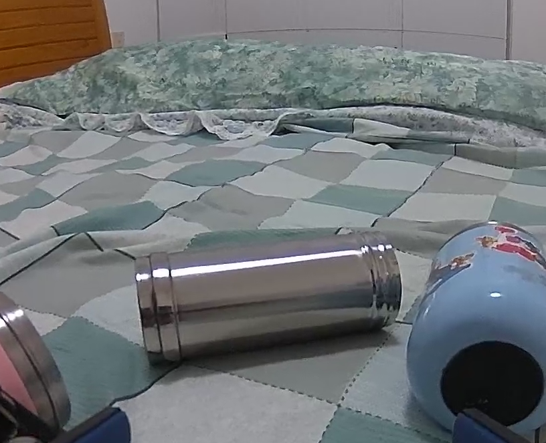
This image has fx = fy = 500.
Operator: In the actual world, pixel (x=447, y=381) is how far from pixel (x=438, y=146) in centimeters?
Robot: 61.9 centimetres
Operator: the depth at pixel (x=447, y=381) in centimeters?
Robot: 19.4 centimetres
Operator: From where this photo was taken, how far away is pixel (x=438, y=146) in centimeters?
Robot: 75.4 centimetres
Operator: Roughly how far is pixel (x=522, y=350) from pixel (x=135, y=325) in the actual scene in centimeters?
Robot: 23.3 centimetres
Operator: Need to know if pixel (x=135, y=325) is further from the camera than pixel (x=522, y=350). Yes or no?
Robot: yes
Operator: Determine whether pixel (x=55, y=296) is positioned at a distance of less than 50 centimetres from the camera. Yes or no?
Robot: yes
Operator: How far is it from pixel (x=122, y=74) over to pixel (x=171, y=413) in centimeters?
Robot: 117.3 centimetres
